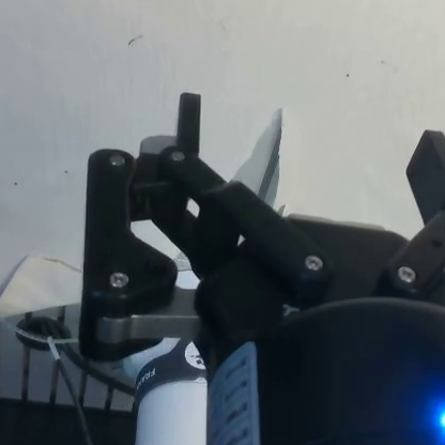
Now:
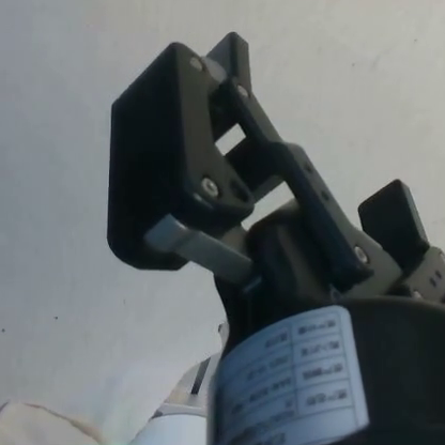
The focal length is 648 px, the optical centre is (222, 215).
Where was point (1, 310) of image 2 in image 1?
[10, 162]
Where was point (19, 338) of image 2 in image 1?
[31, 191]
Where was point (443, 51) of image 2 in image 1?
out of view
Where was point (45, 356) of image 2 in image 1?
[58, 210]
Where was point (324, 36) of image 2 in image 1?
out of view
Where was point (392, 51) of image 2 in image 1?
out of view
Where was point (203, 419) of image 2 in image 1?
hidden
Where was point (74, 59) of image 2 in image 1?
out of view
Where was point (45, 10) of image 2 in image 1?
out of view
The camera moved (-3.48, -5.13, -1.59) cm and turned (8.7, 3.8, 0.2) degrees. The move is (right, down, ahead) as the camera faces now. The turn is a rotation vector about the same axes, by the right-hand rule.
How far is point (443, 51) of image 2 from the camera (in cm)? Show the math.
In image 1: out of view, so can't triangulate
Estimated depth ≈ 55.2 cm
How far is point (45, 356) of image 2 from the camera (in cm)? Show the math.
In image 1: (58, 210)
Lens distortion: small
With the camera's turn undone = (58, 210) rotated by (-8.7, -3.8, -0.2) degrees = (9, 311)
Disparity in y = 311 - 356 = -45 px
Pixels from centre = 311 - 215 = 96 px
Depth = (focal length * move down - pixels from centre * move ahead) / disparity = (648 * (-5.13) - 96 * (-1.59)) / (-45) = (-3324.24 - (-152.64)) / (-45) = -3171.6 / (-45) = 70.5 cm
